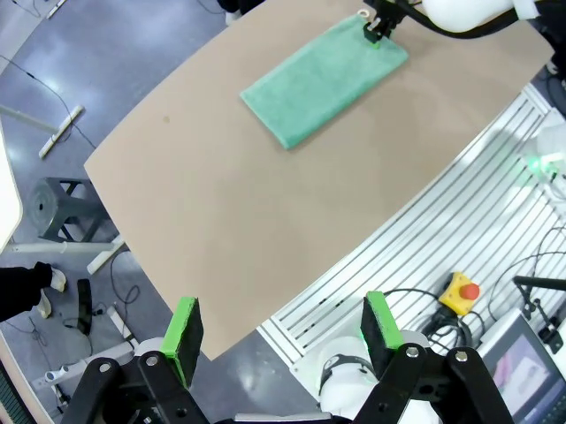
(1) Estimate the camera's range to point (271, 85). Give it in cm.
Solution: 66.7 cm.
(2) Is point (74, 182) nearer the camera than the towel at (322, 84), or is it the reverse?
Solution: The towel at (322, 84).
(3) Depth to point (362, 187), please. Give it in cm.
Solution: 61.8 cm.
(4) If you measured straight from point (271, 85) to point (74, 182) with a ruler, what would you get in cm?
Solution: 147.9 cm.
